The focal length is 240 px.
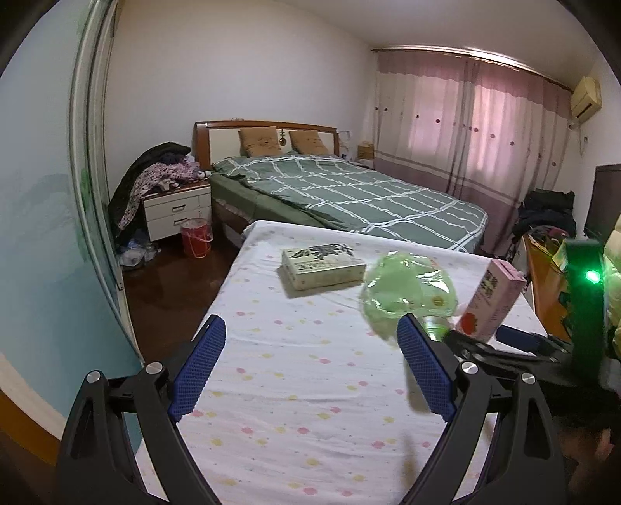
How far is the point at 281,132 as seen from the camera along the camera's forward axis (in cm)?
240.4

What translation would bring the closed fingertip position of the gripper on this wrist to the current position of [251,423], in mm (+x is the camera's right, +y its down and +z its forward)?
(-51, 117, 43)

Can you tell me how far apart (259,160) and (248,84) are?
938mm

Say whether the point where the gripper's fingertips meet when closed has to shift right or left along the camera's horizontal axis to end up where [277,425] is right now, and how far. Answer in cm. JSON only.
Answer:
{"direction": "left", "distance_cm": 2.8}

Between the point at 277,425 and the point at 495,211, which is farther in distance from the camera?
the point at 495,211

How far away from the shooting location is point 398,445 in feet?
0.52

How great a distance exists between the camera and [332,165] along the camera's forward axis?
2.54 meters

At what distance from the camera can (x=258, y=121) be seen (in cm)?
219.9

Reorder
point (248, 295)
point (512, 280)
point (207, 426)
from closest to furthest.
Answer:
point (207, 426) < point (512, 280) < point (248, 295)

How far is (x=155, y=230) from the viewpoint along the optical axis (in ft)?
5.26

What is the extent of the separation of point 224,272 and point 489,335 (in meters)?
1.60

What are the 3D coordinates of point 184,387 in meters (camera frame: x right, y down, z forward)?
(-0.044, 0.047, 0.068)

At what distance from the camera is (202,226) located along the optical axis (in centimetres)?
170.6

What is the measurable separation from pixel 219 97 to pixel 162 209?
4.097 ft

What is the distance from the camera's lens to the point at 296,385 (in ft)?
0.71

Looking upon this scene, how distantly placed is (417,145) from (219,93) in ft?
8.50

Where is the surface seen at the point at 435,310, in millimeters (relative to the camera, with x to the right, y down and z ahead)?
(166, 71, 274)

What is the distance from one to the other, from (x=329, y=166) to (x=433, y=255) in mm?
2251

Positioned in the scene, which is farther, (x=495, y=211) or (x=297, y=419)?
(x=495, y=211)

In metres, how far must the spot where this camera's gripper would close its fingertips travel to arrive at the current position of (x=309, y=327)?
0.17

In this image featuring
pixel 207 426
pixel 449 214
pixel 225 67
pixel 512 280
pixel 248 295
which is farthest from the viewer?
pixel 225 67

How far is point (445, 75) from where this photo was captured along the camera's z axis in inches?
83.15

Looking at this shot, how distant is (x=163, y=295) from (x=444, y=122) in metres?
3.58

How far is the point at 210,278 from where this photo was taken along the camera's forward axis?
1.55 meters

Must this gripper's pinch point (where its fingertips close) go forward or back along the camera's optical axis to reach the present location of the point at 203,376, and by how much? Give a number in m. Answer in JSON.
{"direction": "back", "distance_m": 0.048}

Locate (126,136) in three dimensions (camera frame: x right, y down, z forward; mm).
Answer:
(-1566, -1027, 1413)
